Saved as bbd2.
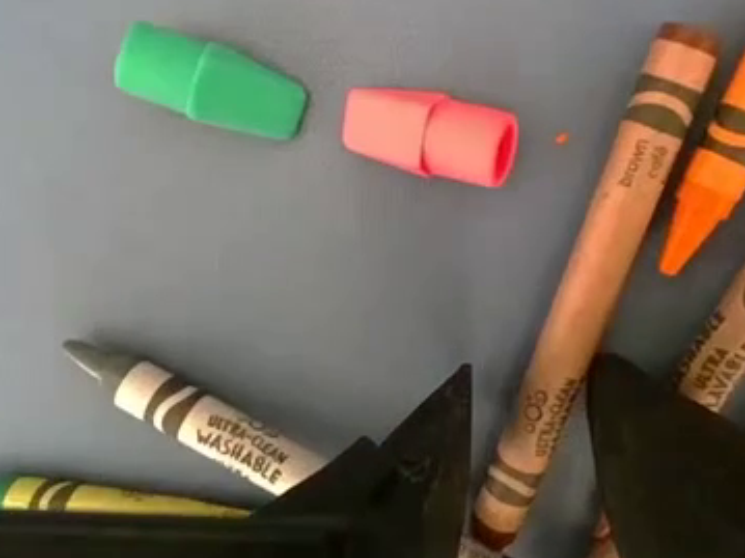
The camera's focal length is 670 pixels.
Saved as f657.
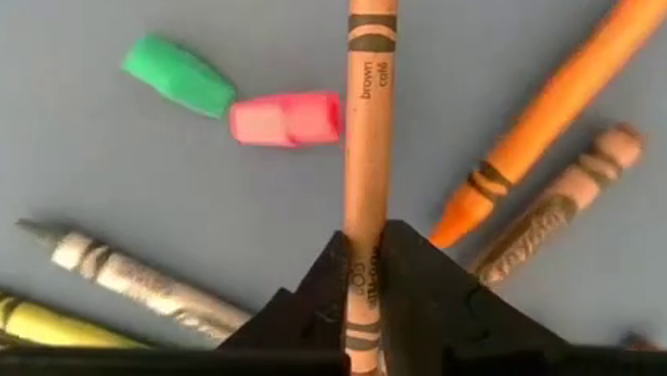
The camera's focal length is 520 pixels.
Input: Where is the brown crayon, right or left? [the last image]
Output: right
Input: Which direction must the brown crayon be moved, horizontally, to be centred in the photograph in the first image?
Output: left
